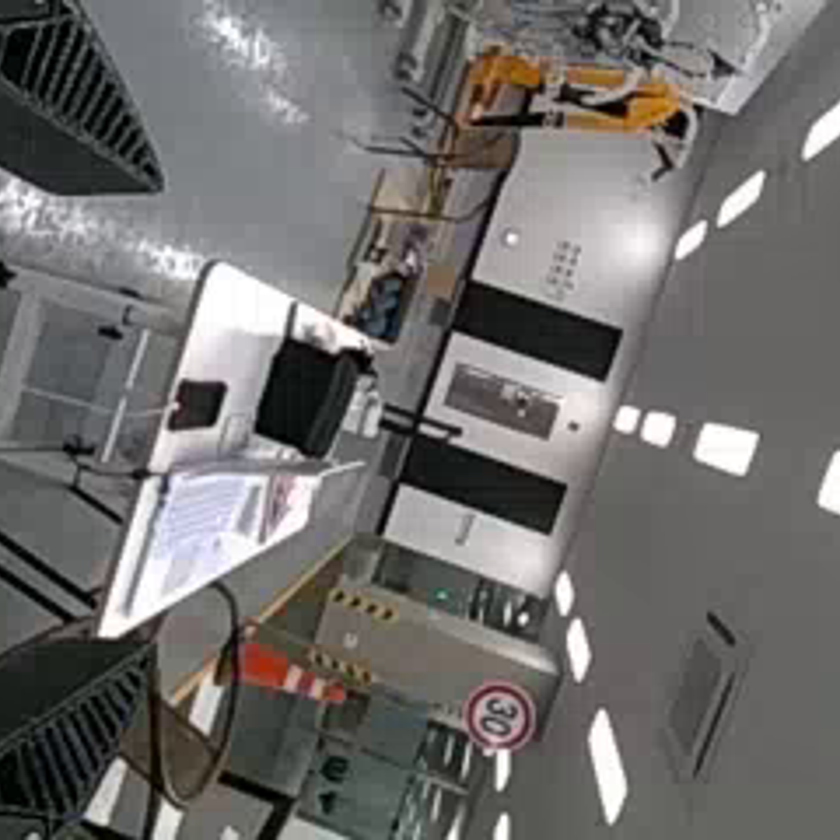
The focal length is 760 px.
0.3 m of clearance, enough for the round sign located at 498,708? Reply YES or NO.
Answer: NO
